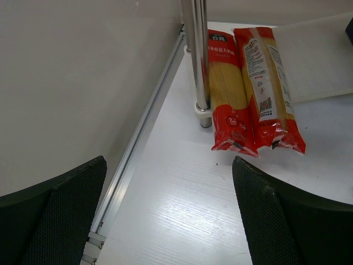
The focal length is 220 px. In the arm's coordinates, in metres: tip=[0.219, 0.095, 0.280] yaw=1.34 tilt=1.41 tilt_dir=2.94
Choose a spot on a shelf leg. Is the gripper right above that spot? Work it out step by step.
Shelf leg: pixel (198, 55)
Going straight down, the gripper lands at: (196, 220)
Offset right in the image ≈ 0.024 m
Offset up in the image ≈ 0.183 m
Image right, in the arm's axes = (cos(yaw), sin(yaw)) = (cos(1.34), sin(1.34)) = (0.229, 0.973)
Image up, in the arm's axes = (-sin(yaw), cos(yaw)) = (-0.973, 0.229)
Move = offset right × image right + offset up × image up = 0.024 × (0.229, 0.973) + 0.183 × (-0.973, 0.229) = (-0.173, 0.065) m
Target = tip + move = (0.219, 0.095) + (-0.173, 0.065) = (0.046, 0.160) m
Distance to move = √((-0.173)² + 0.065²) = 0.185 m
Lined up (within 0.02 m)? 0.185 ≥ 0.02, so no
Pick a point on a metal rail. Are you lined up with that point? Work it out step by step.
Metal rail: pixel (135, 140)
Going straight down, the gripper lands at: (196, 220)
Offset right in the image ≈ -0.135 m
Offset up in the image ≈ 0.179 m
Image right, in the arm's axes = (cos(yaw), sin(yaw)) = (cos(1.34), sin(1.34)) = (0.229, 0.973)
Image up, in the arm's axes = (-sin(yaw), cos(yaw)) = (-0.973, 0.229)
Move = offset right × image right + offset up × image up = -0.135 × (0.229, 0.973) + 0.179 × (-0.973, 0.229) = (-0.205, -0.090) m
Target = tip + move = (0.219, 0.095) + (-0.205, -0.090) = (0.014, 0.005) m
Distance to move = √((-0.205)² + (-0.090)²) = 0.224 m
Lined up (within 0.02 m)? 0.224 ≥ 0.02, so no
